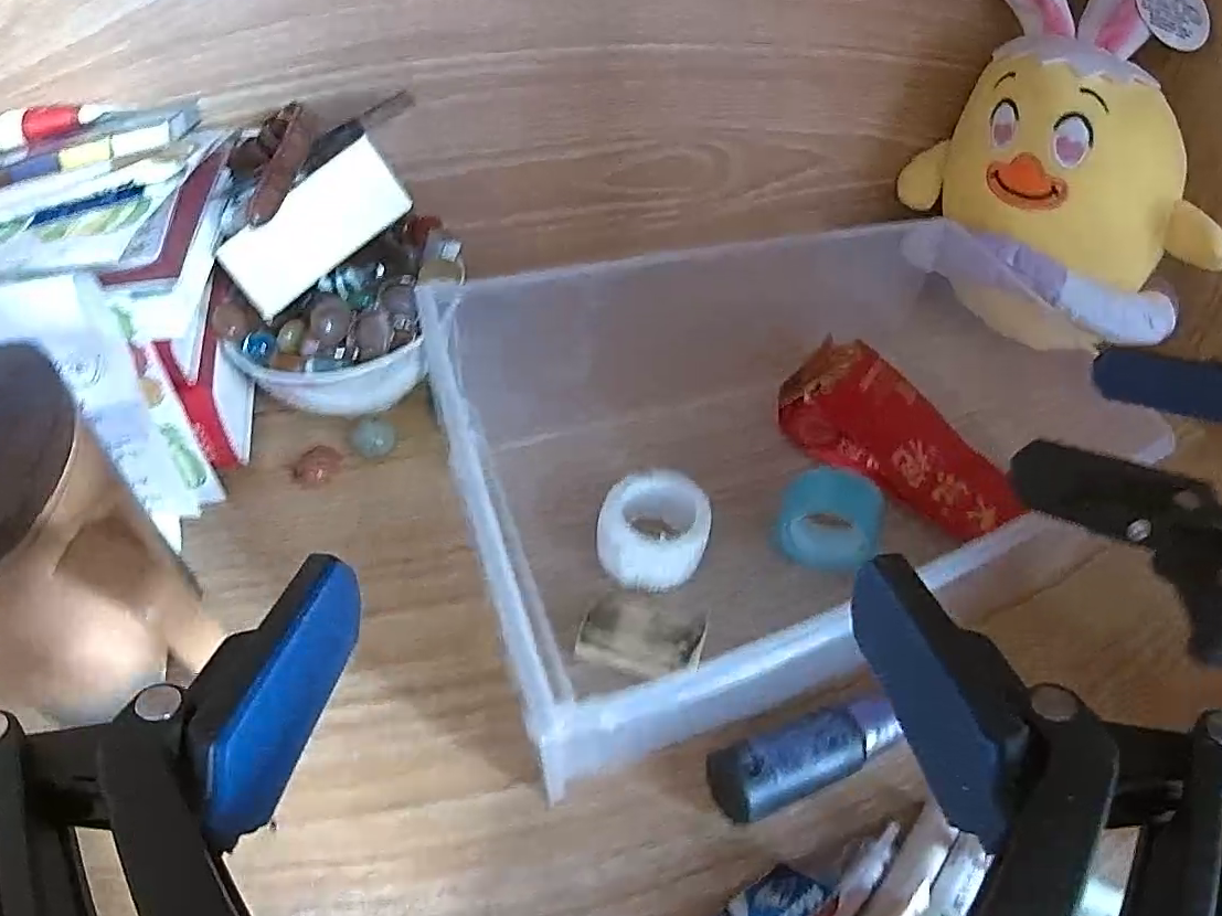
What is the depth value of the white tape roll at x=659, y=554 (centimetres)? 21.1 cm
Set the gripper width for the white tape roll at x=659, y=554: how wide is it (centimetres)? 3.7 cm
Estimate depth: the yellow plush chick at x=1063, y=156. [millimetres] 272 mm
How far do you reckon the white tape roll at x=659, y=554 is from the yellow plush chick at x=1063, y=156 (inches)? 10.9 in
